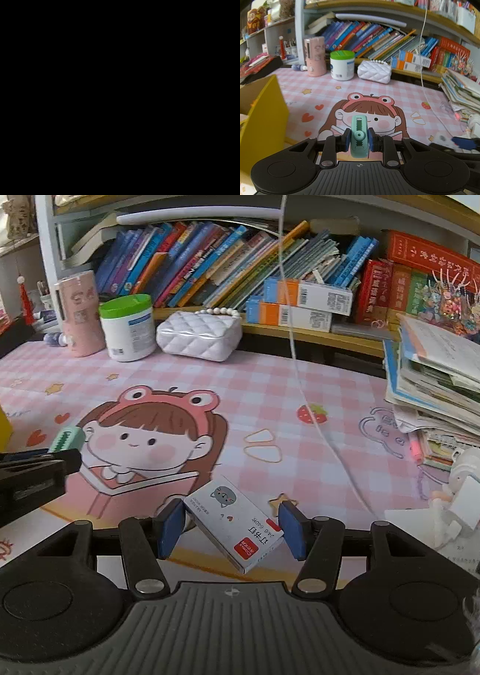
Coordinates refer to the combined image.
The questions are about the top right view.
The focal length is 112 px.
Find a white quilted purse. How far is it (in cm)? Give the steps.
Pixel: (374, 72)
Endpoints: (358, 66), (391, 74)
Size in the image = √((391 - 358)² + (74 - 66)²) = 34 px
Real size ≈ 12.1 cm
Distance from the camera = focal length × real size / size in the image = 112 × 12.1 / 34 = 39.9 cm
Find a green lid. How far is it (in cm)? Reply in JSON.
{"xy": [342, 55], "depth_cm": 35.6}
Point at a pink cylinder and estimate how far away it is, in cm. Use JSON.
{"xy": [315, 56], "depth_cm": 37.8}
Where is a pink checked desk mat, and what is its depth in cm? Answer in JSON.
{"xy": [397, 93], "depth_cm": 37.1}
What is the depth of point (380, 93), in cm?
36.2
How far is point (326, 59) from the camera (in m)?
0.465
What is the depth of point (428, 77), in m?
0.428
